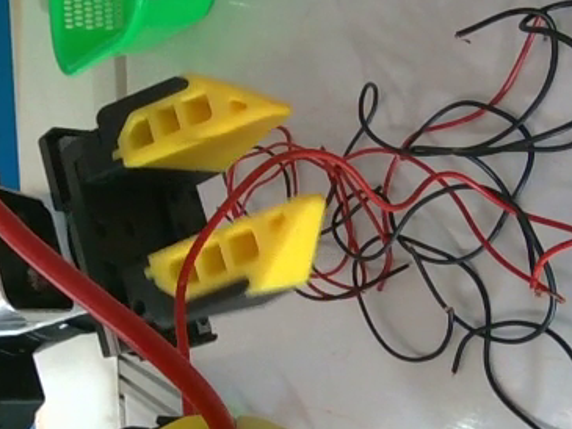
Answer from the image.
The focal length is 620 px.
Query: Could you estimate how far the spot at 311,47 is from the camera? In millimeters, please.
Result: Roughly 492 mm.
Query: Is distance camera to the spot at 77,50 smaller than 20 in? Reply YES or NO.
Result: NO
